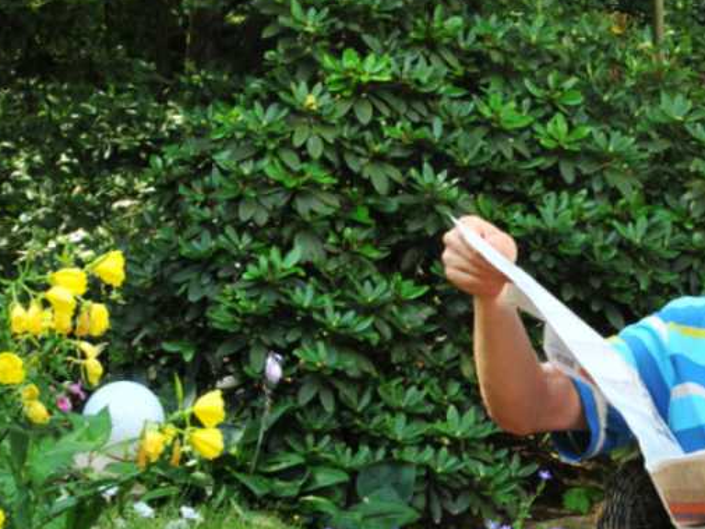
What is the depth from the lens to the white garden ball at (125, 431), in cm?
434.8
